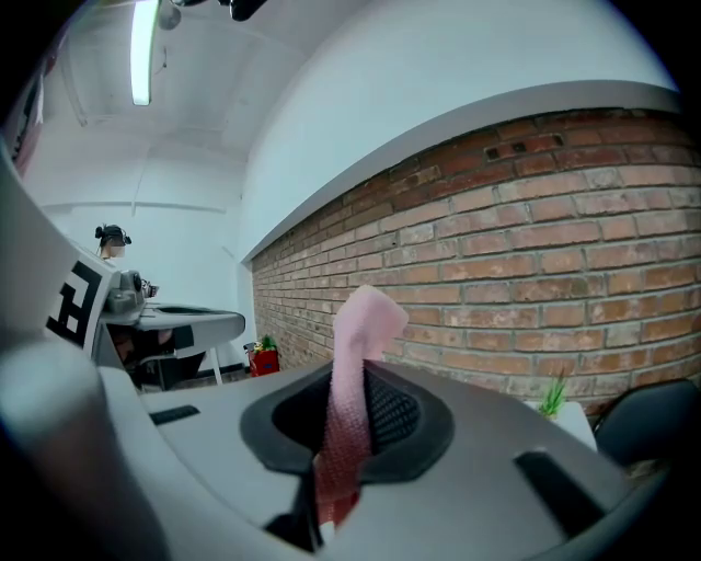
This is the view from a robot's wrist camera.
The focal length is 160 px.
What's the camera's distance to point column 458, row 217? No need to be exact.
about 37 cm
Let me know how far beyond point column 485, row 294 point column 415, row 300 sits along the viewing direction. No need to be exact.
about 13 cm
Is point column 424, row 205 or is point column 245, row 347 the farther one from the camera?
point column 245, row 347
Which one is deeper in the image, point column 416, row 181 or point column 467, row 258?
point column 416, row 181
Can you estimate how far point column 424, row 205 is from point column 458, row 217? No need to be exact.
about 11 cm
